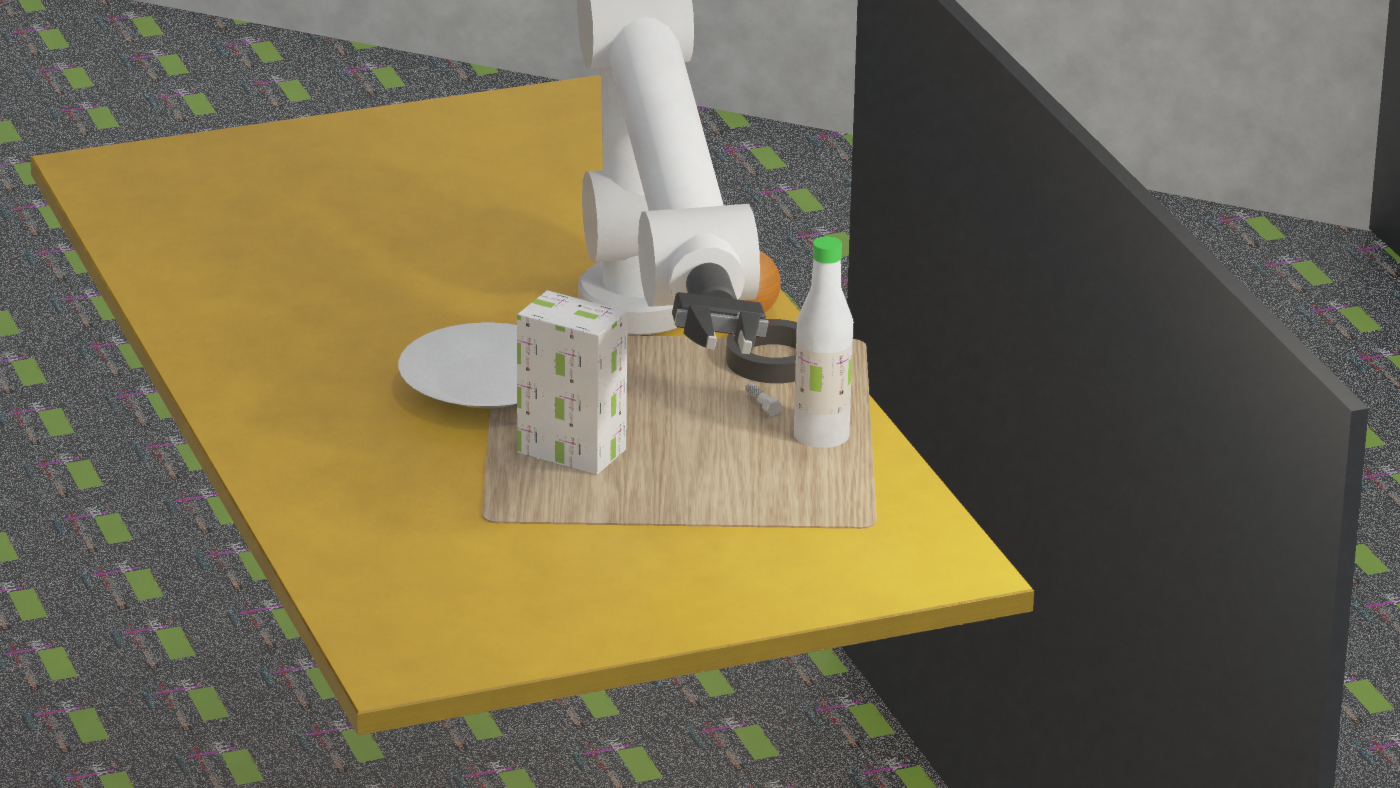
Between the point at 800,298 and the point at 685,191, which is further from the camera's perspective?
the point at 800,298

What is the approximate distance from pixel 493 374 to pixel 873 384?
1.06 m

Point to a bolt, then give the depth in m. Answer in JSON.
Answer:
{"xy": [767, 401], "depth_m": 5.449}

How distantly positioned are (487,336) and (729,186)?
2435 mm

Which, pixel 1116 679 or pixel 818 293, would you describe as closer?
pixel 818 293

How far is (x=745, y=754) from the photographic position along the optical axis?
21.375ft

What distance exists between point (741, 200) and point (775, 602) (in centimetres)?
286.5

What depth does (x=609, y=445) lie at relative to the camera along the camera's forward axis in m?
5.34

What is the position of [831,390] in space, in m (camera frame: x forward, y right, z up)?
(5.364, 0.140, 0.004)

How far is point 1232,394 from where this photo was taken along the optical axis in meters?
5.45

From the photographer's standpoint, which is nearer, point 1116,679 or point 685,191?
point 685,191

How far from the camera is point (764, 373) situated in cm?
551.7

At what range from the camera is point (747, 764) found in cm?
649.4

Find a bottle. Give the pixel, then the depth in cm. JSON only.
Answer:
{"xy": [824, 354], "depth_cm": 534.2}

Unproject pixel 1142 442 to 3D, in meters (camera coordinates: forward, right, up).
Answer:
(5.694, 0.501, -0.055)

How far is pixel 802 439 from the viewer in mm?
5401

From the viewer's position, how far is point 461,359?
555.0cm

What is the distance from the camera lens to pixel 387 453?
537.4 centimetres

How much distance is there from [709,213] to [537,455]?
0.32 metres
